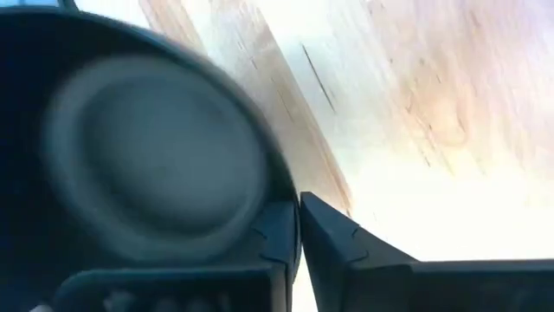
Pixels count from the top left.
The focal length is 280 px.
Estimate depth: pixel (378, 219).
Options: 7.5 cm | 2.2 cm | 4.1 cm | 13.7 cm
13.7 cm

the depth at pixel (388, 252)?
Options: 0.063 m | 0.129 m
0.063 m

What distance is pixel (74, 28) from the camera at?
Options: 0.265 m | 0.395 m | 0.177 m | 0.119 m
0.119 m

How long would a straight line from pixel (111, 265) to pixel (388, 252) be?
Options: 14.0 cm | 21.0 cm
14.0 cm

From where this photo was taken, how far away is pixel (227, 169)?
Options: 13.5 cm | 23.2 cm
13.5 cm

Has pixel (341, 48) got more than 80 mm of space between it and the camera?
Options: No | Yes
Yes

